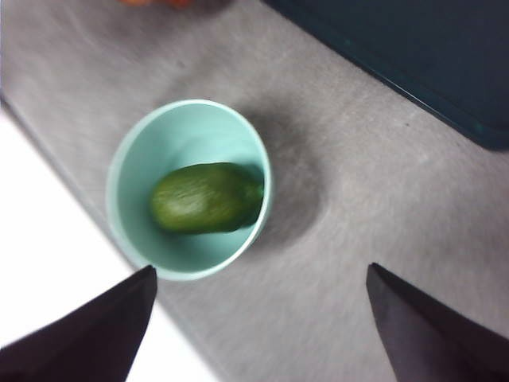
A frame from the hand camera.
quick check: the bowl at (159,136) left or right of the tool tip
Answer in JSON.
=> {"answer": "left"}
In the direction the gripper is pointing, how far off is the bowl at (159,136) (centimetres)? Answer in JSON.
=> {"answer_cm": 16.2}
